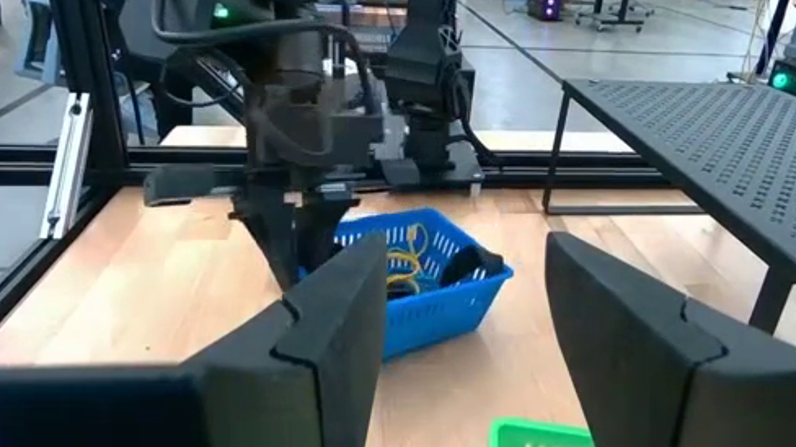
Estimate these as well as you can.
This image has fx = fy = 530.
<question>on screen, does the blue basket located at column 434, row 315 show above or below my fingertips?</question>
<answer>below</answer>
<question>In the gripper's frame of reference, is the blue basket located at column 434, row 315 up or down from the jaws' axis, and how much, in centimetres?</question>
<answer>down by 17.7 centimetres</answer>
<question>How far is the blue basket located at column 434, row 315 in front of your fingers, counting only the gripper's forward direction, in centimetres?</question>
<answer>approx. 22.0 centimetres</answer>
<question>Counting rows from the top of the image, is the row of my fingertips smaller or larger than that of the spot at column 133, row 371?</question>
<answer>smaller</answer>
